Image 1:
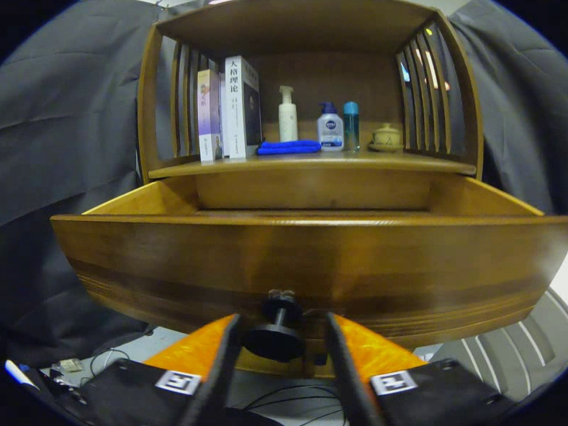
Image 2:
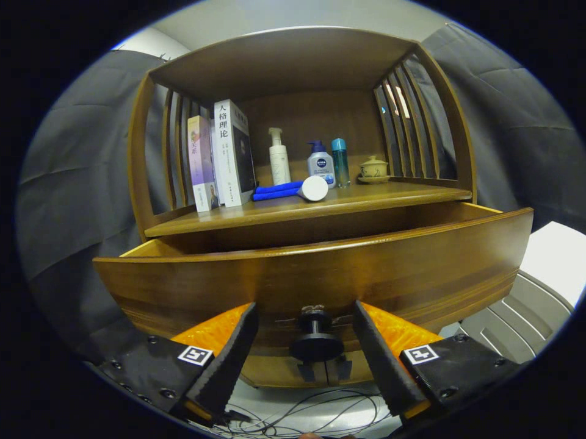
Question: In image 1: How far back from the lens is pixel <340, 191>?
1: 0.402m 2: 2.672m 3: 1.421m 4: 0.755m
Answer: 1

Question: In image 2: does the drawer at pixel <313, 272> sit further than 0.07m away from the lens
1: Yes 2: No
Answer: 1

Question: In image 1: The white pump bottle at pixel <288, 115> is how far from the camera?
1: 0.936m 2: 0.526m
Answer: 2

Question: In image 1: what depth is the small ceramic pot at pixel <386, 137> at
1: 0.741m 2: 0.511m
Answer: 2

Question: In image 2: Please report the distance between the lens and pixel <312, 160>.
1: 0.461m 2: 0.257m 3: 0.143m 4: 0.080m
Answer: 1

